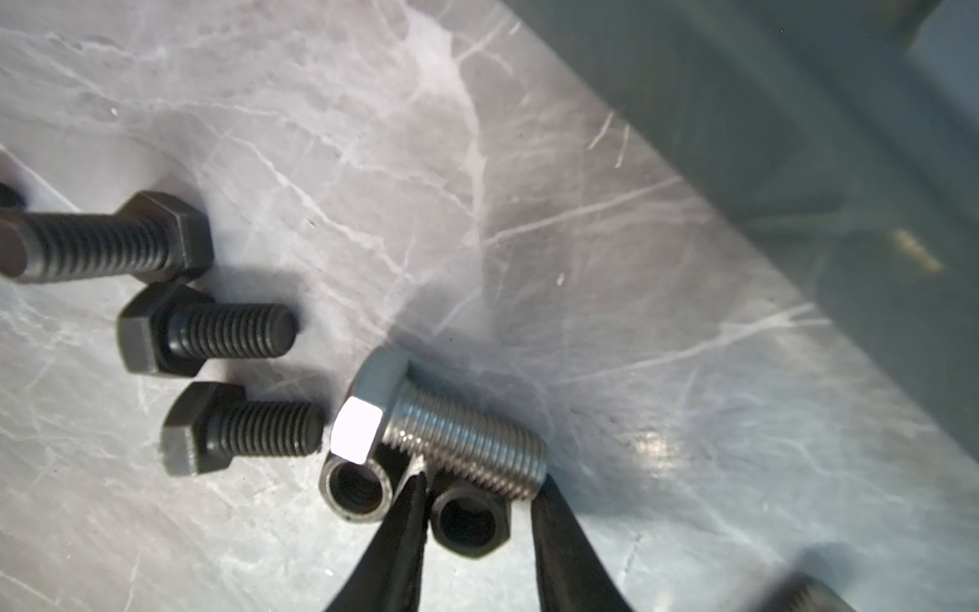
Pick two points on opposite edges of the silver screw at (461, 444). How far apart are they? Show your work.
Actual size ~ 4.9 cm
Edges: (350, 394), (542, 482)
Size in the image = sqrt((542 - 350)**2 + (482 - 394)**2) = 211 px
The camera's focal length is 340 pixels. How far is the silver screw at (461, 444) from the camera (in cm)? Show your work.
Depth = focal length * actual size / size in the image = 340 * 4.9 / 211 = 7.9 cm
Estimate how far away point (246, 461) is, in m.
0.109
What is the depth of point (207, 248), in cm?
9.6
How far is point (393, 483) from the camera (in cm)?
9.0
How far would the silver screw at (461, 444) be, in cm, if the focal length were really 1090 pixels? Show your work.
Depth = focal length * actual size / size in the image = 1090 * 4.9 / 211 = 25.3 cm
